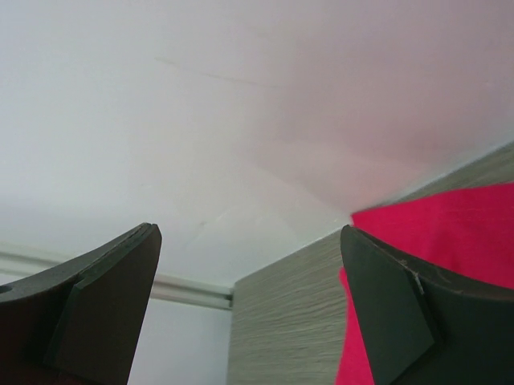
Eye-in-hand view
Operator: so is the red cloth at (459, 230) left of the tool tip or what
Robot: nope
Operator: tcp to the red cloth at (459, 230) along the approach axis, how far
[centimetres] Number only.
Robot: 2.2
